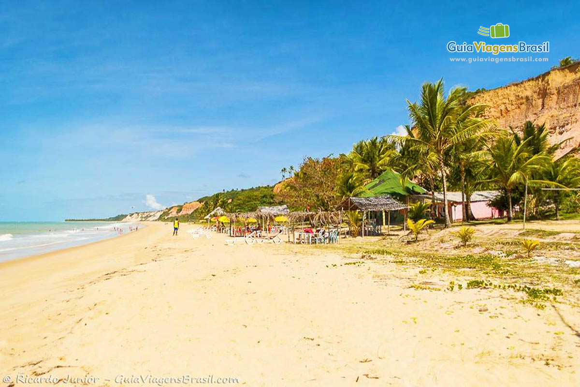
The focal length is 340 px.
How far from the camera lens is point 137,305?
6234mm

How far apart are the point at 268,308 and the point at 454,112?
17698mm

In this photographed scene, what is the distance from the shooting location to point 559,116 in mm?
35281

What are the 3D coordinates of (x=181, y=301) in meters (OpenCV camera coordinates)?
(-2.06, 2.04, 6.38)

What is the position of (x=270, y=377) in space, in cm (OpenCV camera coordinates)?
(-21, 196, 358)

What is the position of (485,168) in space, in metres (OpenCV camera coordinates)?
(12.98, -1.65, 22.25)

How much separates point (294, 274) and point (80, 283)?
5841 mm

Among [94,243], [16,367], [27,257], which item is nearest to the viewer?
[16,367]

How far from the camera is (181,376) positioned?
12.1ft

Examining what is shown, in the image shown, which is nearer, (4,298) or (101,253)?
(4,298)

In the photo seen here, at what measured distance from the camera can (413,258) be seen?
10.6m

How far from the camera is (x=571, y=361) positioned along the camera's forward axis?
3.37 metres

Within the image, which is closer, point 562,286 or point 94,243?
point 562,286

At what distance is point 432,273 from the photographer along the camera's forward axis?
7734 millimetres

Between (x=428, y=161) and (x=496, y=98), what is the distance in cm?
2953

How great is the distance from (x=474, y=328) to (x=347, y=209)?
58.2 feet

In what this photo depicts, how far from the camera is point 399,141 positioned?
20766 millimetres

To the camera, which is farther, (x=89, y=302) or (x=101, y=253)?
(x=101, y=253)

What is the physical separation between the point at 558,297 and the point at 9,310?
32.7ft

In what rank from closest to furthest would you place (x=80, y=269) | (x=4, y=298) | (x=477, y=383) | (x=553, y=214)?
(x=477, y=383)
(x=4, y=298)
(x=80, y=269)
(x=553, y=214)

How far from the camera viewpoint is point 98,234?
44875mm

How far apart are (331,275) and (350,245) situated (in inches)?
291

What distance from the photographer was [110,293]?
23.9ft
